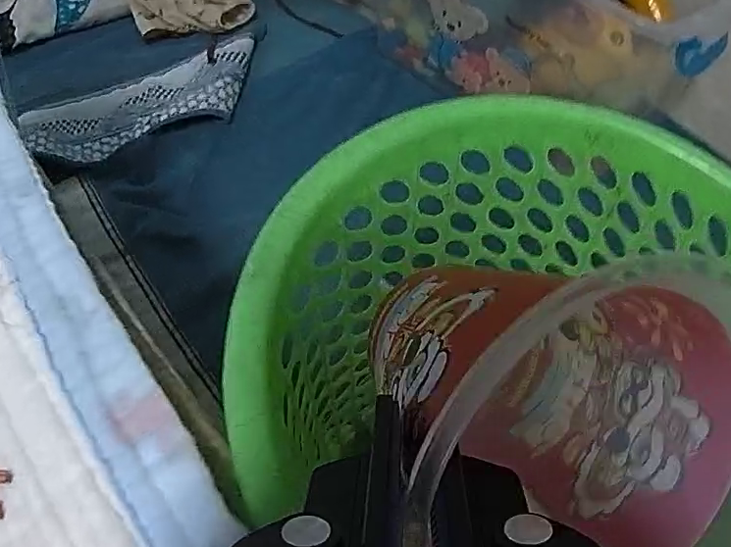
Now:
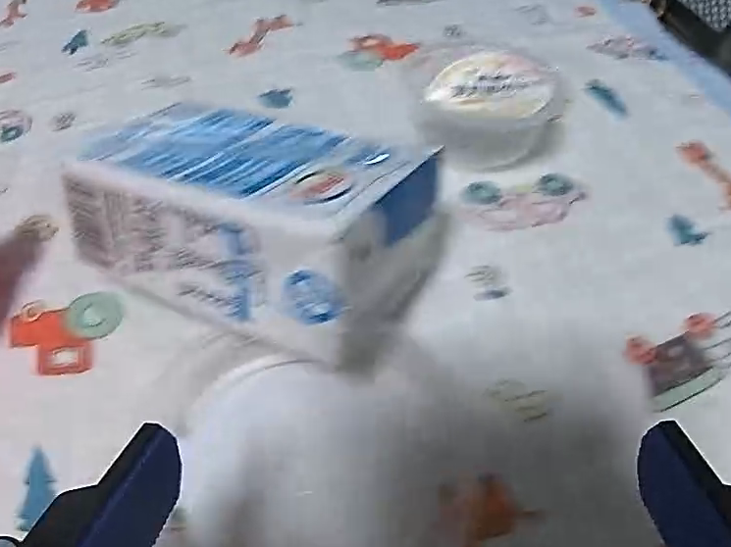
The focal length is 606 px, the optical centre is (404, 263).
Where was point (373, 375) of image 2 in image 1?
out of view
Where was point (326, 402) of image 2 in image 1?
out of view
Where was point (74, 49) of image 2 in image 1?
out of view
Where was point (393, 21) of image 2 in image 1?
out of view
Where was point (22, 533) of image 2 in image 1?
out of view
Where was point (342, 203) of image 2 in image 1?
out of view
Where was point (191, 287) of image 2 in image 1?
out of view
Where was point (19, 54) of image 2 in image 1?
out of view
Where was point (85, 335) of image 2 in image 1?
out of view
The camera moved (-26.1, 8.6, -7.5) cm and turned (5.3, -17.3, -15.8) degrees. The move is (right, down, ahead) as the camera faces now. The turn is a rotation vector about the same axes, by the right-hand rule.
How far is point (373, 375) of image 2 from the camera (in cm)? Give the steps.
Match in image 1: out of view, so can't triangulate
Depth by eye ~ 18.4 cm
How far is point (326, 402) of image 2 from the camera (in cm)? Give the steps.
Match in image 1: out of view, so can't triangulate
Depth by eye ~ 17.7 cm
